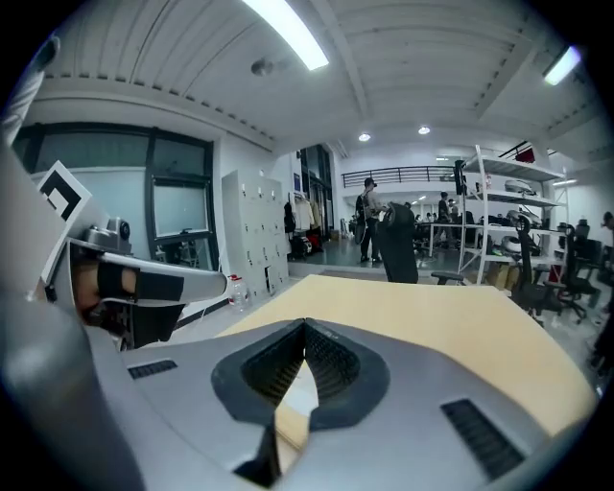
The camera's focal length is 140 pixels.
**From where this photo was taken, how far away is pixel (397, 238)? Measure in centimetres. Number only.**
81.1

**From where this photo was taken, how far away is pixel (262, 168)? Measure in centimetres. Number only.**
239.2

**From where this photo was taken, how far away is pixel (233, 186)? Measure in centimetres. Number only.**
160.1

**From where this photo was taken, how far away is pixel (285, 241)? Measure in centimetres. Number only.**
240.3

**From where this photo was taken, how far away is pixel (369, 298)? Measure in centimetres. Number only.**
52.3

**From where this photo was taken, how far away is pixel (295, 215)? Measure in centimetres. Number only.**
291.1

